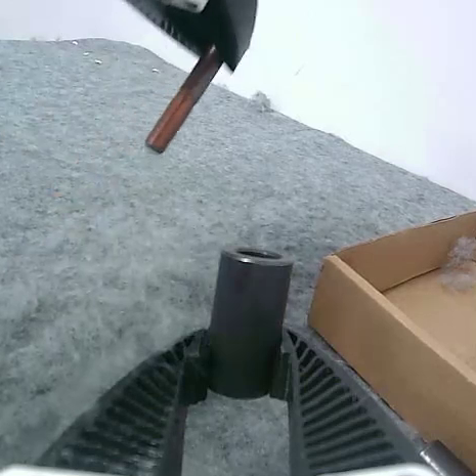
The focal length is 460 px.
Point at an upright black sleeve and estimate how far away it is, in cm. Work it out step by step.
Location: (247, 318)
Edges: (211, 318), (281, 328)
Span in the image = √((281 - 211)² + (328 - 318)²) = 71 px
True span ≈ 1.9 cm
Depth = focal length × true span / span in the image = 460 × 1.9 / 71 = 12.3 cm
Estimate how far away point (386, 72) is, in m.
0.471
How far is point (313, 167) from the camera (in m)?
0.437
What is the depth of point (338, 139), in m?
0.522
